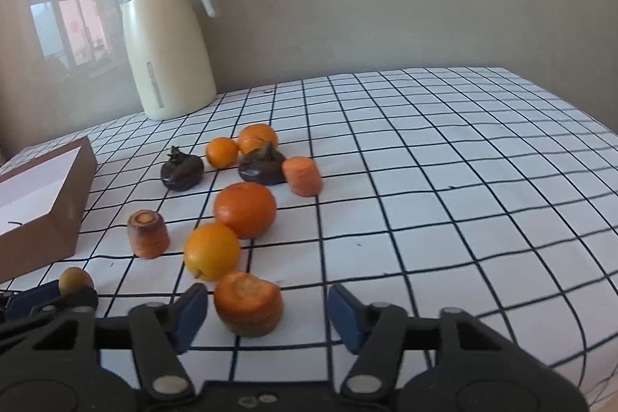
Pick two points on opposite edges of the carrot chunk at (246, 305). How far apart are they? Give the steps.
Real size: about 3.2 cm
Edge pixels: (236, 334), (257, 277)
Size in the image = sqrt((257 - 236)^2 + (334 - 277)^2) = 61 px
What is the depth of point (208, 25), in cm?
52.8
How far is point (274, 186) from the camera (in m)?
0.28
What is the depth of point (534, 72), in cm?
49.8
